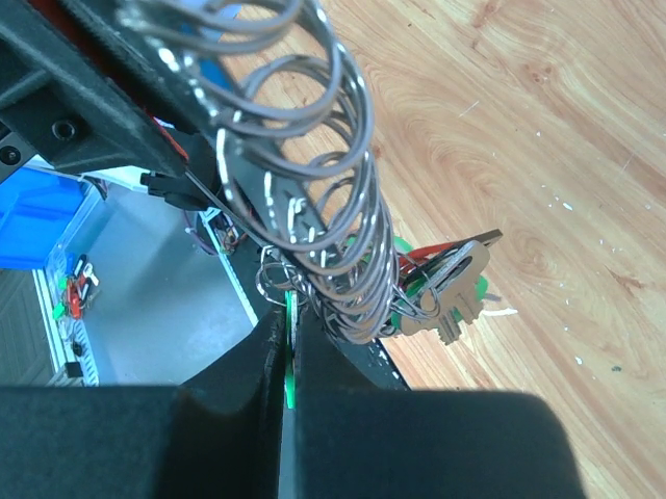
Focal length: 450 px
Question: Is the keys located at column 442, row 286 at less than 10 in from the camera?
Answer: Yes.

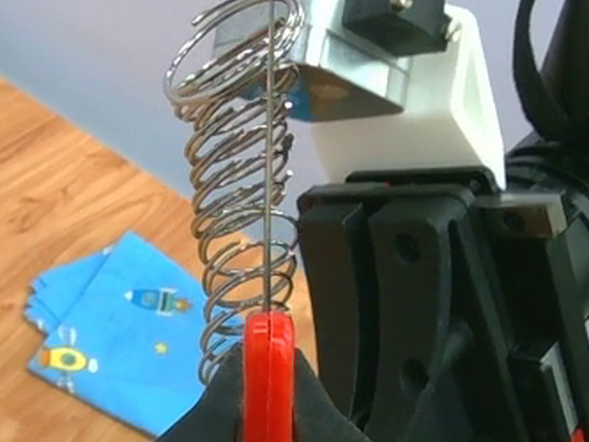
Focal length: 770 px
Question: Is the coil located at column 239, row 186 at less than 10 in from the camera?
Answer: Yes.

